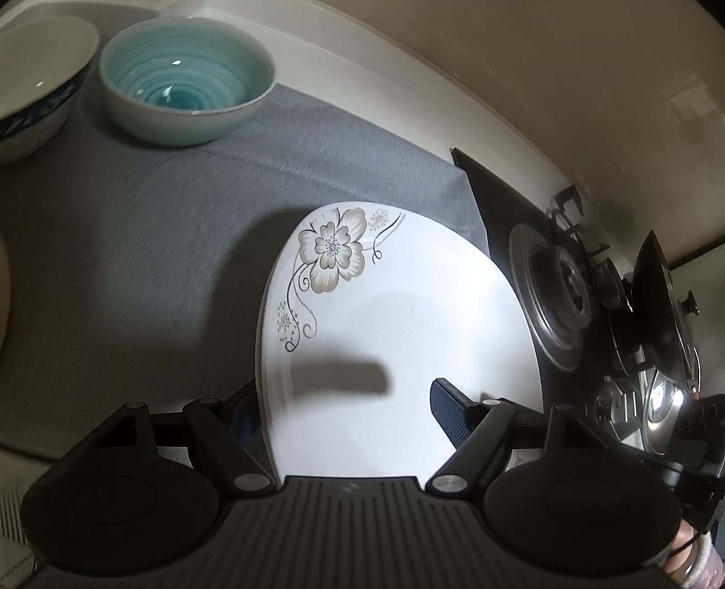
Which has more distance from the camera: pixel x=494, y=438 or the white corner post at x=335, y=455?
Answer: white corner post not visible
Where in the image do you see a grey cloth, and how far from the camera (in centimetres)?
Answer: x=136, y=236, 15.0cm
